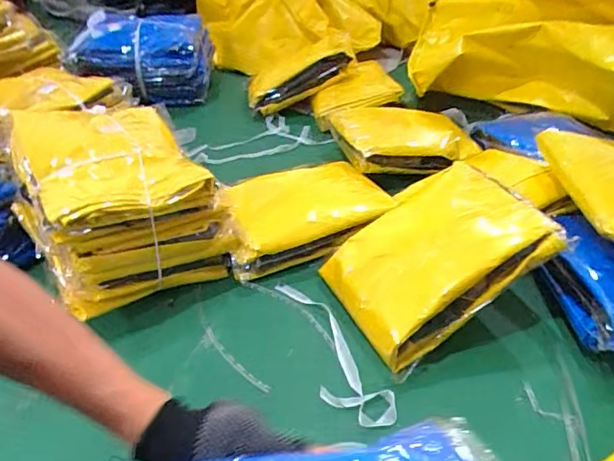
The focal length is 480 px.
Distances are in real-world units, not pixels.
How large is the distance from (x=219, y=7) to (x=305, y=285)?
1.377 m

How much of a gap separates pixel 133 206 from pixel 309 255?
0.315 metres

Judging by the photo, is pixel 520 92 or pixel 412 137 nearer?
pixel 412 137

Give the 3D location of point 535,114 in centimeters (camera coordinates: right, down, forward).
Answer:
(57.3, -29.0, 118.8)

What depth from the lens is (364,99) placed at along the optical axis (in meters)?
1.264

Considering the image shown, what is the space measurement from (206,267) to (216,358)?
16.6 cm

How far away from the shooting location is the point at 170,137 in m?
0.899

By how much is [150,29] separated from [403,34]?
1.130m

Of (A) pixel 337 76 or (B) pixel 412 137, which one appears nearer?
(B) pixel 412 137

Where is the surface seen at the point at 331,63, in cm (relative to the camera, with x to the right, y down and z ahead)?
(6.8, -45.1, 129.8)

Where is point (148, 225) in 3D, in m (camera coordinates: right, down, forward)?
(-0.238, -0.008, 0.732)

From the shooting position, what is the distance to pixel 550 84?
1.288 meters

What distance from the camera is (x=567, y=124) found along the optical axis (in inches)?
43.34

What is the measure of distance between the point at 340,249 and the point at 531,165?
405 millimetres

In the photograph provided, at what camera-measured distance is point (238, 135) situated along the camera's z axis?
133.8cm

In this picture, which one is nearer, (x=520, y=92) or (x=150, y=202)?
(x=150, y=202)

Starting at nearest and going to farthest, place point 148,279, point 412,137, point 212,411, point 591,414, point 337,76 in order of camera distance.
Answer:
point 212,411, point 591,414, point 148,279, point 412,137, point 337,76

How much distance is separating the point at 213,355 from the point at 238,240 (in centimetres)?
19.6

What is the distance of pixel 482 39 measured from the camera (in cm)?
114.2

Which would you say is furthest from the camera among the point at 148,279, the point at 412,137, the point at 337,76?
the point at 337,76

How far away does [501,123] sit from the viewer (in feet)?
3.978

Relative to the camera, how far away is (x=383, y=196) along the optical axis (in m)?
0.932

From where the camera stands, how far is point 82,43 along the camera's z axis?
58.17 inches
